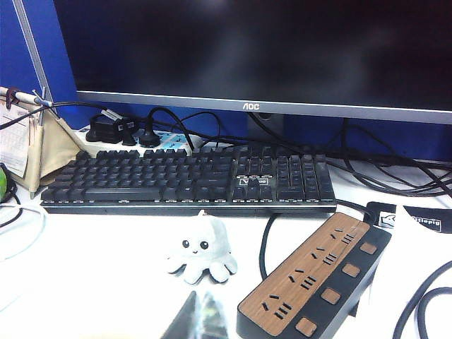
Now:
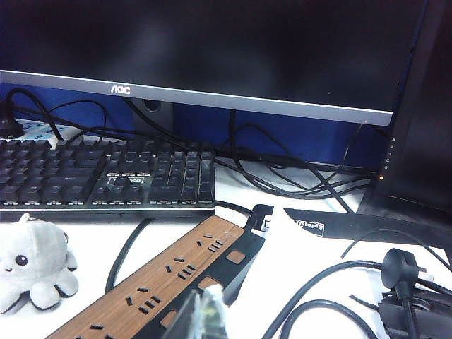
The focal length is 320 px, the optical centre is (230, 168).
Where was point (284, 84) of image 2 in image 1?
[404, 93]
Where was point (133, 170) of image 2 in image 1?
[258, 173]
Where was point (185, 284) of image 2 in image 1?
[331, 269]
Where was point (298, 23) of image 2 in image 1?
[419, 40]
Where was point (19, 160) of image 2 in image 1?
[169, 166]
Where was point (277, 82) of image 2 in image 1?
[396, 92]
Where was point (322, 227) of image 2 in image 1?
[439, 223]
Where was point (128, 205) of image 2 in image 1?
[261, 202]
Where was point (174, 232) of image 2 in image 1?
[304, 225]
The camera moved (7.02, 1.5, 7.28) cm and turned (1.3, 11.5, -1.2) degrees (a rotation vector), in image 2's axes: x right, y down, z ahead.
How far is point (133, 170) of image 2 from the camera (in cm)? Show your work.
Match in image 1: (258, 173)
Lens distortion: small
With the camera's turn undone = (258, 173) rotated by (-1.3, -11.5, 1.2) degrees = (193, 180)
Disparity in x = 193 - 133 = 60 px
Pixels from centre = 193 - 230 = -37 px
Depth = (focal length * move right - pixels from centre * move ahead) / disparity = (320 * 7.02 - (-37) * 7.28) / 60 = (2246.4 - (-269.36)) / 60 = 2515.76 / 60 = 41.9 cm
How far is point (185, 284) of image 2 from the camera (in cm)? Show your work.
Match in image 1: (331, 269)
Lens distortion: small
With the camera's turn undone = (331, 269) rotated by (-1.3, -11.5, 1.2) degrees = (262, 274)
Disparity in x = 262 - 185 = 77 px
Pixels from centre = 262 - 230 = 32 px
Depth = (focal length * move right - pixels from centre * move ahead) / disparity = (320 * 7.02 - 32 * 7.28) / 77 = (2246.4 - 232.96) / 77 = 2013.44 / 77 = 26.1 cm
